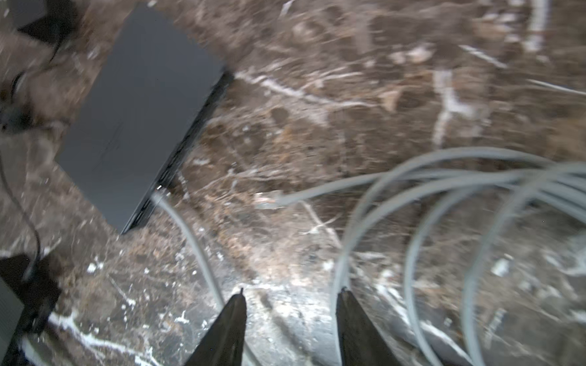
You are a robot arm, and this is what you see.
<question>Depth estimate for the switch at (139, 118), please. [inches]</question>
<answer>The depth is 7 inches.</answer>
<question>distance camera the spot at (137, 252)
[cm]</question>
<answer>About 21 centimeters from the camera.</answer>
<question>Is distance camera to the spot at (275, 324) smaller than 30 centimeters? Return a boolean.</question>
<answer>True</answer>
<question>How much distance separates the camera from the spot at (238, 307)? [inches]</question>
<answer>About 3 inches.</answer>
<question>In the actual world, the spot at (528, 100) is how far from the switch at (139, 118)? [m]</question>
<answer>I get 0.28 meters.</answer>
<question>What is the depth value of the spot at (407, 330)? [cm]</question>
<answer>16 centimeters from the camera.</answer>
